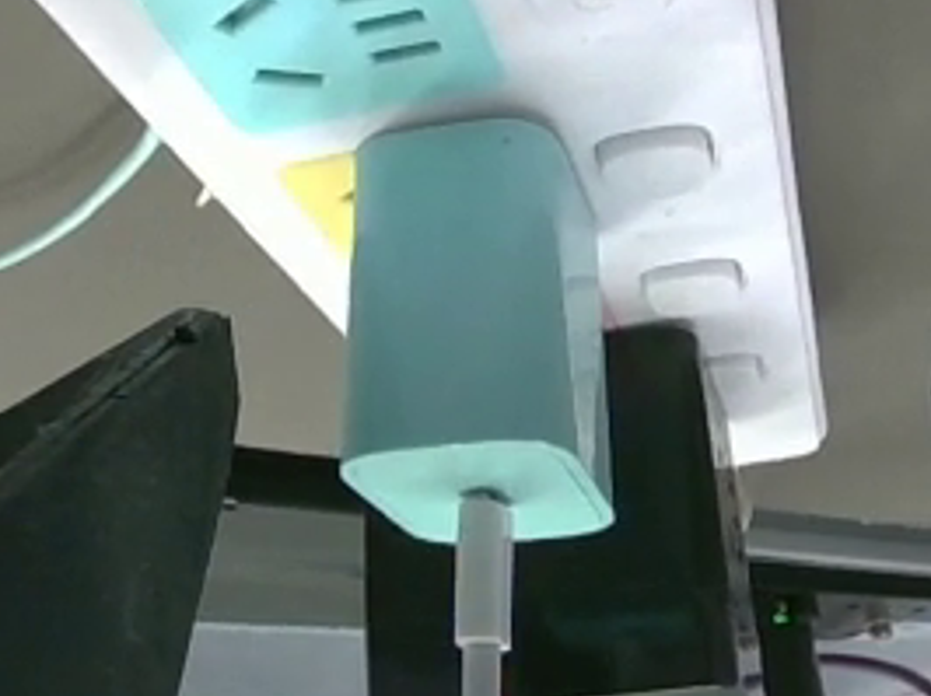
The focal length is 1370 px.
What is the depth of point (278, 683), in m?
0.60
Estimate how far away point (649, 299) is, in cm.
22.0
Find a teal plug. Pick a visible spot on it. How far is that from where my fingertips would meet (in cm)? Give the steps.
Where the fingertips would meet: pixel (579, 339), depth ~ 14.9 cm
Teal plug: pixel (477, 379), depth ~ 15.2 cm
Forward = object depth - fingertip depth = 15.2 - 14.9 = 0.3 cm
Right of the fingertips ~ -1.1 cm
Down from the fingertips ~ 0.5 cm
Distance = sqrt(forward**2 + right**2 + down**2) = sqrt(0.3**2 + (-1.1)**2 + 0.5**2) = 1.2 cm
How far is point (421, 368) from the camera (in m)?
0.15
